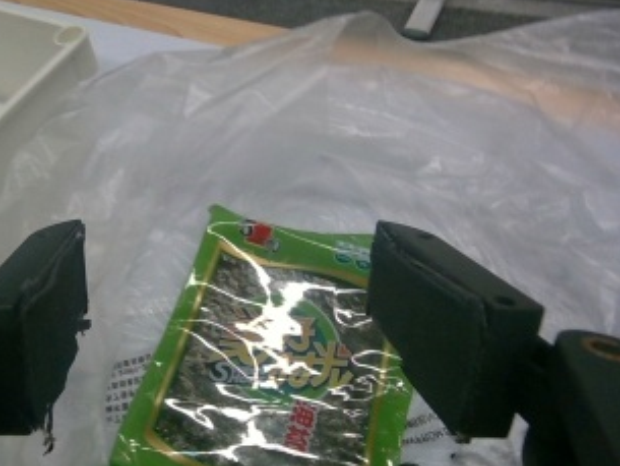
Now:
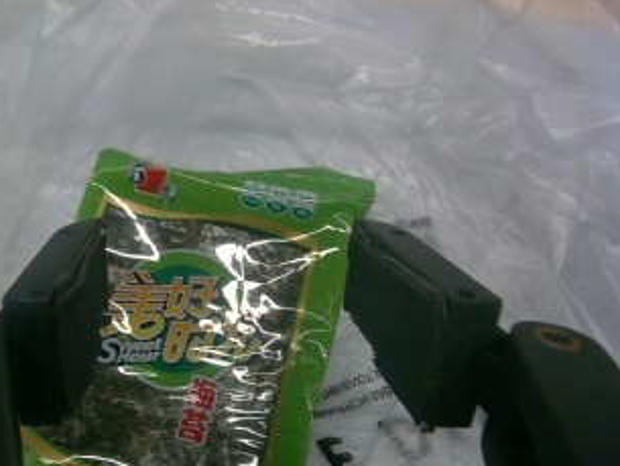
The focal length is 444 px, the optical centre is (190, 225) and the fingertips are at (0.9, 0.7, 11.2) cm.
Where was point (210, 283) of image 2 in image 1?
[307, 323]
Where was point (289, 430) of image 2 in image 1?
[382, 449]
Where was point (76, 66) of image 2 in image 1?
[209, 139]
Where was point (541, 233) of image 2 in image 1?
[592, 303]
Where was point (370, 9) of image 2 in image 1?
[444, 112]
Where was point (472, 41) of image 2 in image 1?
[529, 146]
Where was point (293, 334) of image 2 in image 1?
[379, 370]
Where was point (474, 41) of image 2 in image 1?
[531, 146]
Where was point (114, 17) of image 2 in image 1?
[246, 105]
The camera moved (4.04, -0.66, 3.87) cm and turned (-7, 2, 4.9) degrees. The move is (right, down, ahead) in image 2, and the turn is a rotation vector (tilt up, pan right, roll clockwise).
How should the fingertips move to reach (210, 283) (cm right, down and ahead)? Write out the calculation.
In image 1: (307, 323)
Lens distortion: small
With the camera's turn undone = (307, 323) rotated by (7, -2, -4.9) degrees = (294, 257)
Disparity in x = 294 - 210 = 84 px
Pixels from centre = 294 - 190 = 104 px
Depth = (focal length × move right - pixels from centre × move ahead) / disparity = (444 × 4.04 - 104 × 3.87) / 84 = (1793.76 - 402.48) / 84 = 1391.28 / 84 = 16.6 cm
Right of the camera = (x - centre x) × depth / focal length = (210 - 190) × 16.6 / 444 = 0.7 cm
Down from the camera = (y - centre y) × depth / focal length = (283 - 225) × 16.6 / 444 = 2.2 cm
From the fingertips = (right, down, depth) - fingertips = (0.7, 2.2, 16.6) - (0.9, 0.7, 11.2) = (-0.2, 1.5, 5.4) cm
Would the fingertips close on that exact spot? no
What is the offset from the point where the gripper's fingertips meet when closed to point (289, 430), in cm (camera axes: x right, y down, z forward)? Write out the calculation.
In image 1: (382, 449)
Lens distortion: small
With the camera's turn undone = (382, 449) rotated by (7, -2, -4.9) degrees = (370, 367)
Disparity in x = 370 - 289 = 81 px
Pixels from centre = 370 - 190 = 180 px
Depth = (focal length × move right - pixels from centre × move ahead) / disparity = (444 × 4.04 - 180 × 3.87) / 81 = (1793.76 - 696.6) / 81 = 1097.16 / 81 = 13.5 cm
Right of the camera = (x - centre x) × depth / focal length = (289 - 190) × 13.5 / 444 = 3.0 cm
Down from the camera = (y - centre y) × depth / focal length = (430 - 225) × 13.5 / 444 = 6.2 cm
From the fingertips = (right, down, depth) - fingertips = (3.0, 6.2, 13.5) - (0.9, 0.7, 11.2) = (2.1, 5.5, 2.3) cm
Would the fingertips close on that exact spot? no
